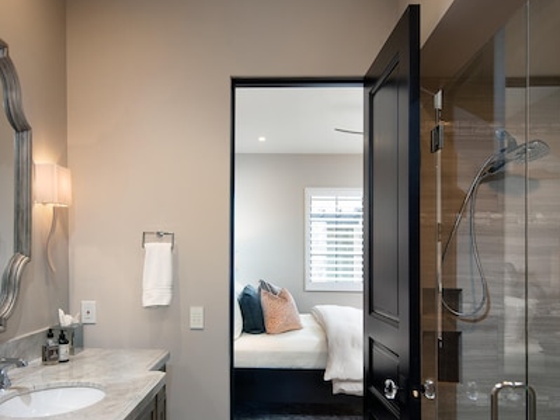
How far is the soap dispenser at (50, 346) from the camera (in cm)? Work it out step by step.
Edge pixels: (50, 328), (50, 364)
Real size ≈ 16.7 cm
Apparent size = 364 − 328 = 36 px
Focal length ≈ 460 px
Distance = focal length × real size / apparent size = 460 × 16.7 / 36 = 213.4 cm
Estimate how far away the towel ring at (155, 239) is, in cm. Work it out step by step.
Edge pixels: (141, 239), (174, 239)
Real size ≈ 17.9 cm
Apparent size = 174 − 141 = 33 px
Distance = focal length × real size / apparent size = 460 × 17.9 / 33 = 249.5 cm
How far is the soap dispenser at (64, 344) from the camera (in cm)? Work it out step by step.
Edge pixels: (63, 330), (63, 362)
Real size ≈ 15.3 cm
Apparent size = 362 − 330 = 32 px
Distance = focal length × real size / apparent size = 460 × 15.3 / 32 = 219.9 cm
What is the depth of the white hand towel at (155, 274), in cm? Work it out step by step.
Edge pixels: (157, 242), (157, 306)
Real size ≈ 33.7 cm
Apparent size = 306 − 242 = 64 px
Distance = focal length × real size / apparent size = 460 × 33.7 / 64 = 242.2 cm
